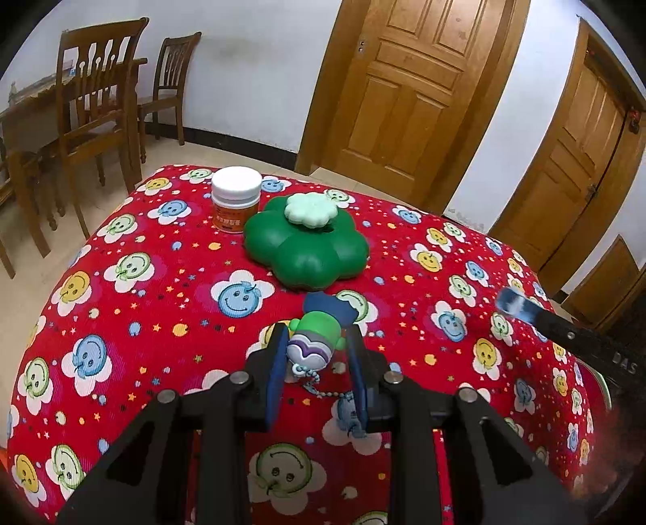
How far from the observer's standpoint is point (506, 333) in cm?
18.4

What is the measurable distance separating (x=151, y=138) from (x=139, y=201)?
2.103 m

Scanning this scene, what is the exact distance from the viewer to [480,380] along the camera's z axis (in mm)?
142

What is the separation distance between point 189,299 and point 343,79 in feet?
5.304

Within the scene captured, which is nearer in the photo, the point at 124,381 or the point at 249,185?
the point at 124,381

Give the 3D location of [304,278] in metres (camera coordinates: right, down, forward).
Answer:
(-0.010, 0.007, 0.158)

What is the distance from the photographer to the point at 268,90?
1.217 metres

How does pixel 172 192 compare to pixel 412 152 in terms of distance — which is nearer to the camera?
pixel 172 192

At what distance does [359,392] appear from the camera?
0.074 metres

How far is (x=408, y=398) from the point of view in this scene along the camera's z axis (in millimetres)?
65

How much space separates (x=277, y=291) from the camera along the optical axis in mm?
161

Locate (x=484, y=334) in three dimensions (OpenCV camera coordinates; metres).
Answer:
(0.142, 0.058, 0.175)

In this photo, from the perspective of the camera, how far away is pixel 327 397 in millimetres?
120

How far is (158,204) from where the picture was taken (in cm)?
19.1

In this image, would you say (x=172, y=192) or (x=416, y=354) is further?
(x=172, y=192)

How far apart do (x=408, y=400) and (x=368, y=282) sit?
0.127 m

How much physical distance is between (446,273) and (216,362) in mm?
210
